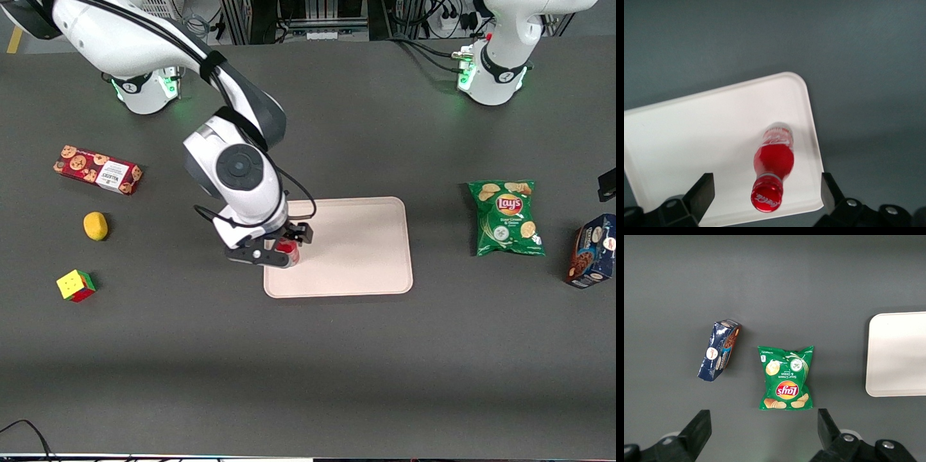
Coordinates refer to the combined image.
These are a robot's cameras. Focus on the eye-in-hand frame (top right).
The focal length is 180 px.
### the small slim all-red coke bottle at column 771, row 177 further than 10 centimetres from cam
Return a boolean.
true

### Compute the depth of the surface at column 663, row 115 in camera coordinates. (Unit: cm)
32.4 centimetres

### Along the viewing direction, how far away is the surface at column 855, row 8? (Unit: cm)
28.8 centimetres

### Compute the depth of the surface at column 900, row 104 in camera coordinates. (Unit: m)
0.311 metres

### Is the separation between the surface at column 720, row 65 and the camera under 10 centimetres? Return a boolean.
false

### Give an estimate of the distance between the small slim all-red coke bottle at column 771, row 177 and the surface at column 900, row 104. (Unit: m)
0.269 metres

